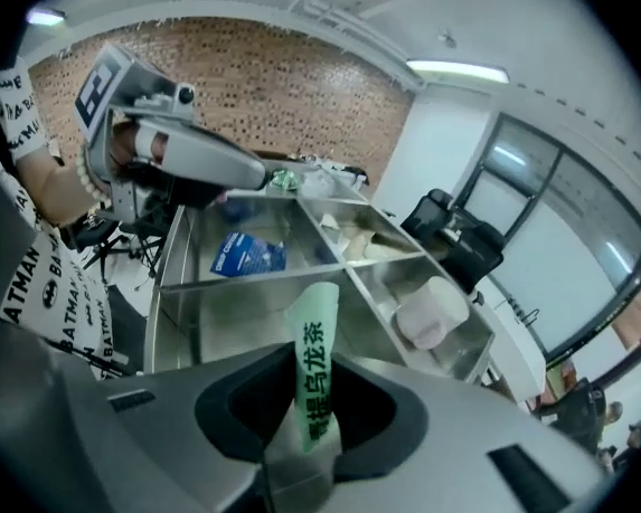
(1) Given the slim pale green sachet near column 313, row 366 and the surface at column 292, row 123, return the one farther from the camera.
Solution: The surface at column 292, row 123.
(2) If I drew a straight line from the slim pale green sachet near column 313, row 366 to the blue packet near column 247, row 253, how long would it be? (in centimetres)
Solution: 23.6 cm.
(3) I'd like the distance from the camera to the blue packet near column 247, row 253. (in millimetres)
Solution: 276 mm.
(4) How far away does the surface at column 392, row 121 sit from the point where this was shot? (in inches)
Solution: 88.1 in.
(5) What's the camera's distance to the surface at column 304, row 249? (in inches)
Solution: 13.1 in.
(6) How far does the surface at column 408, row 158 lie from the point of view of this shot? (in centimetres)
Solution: 240.5 cm.
